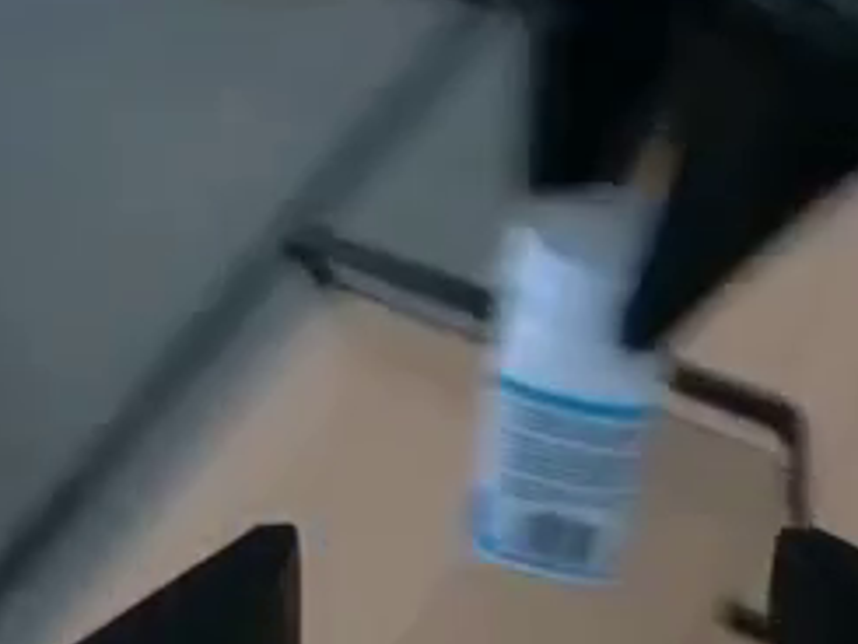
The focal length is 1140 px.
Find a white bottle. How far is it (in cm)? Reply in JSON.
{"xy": [572, 397], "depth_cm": 23.8}
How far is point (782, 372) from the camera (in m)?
0.536
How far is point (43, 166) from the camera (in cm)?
229.9
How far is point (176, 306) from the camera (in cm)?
194.6
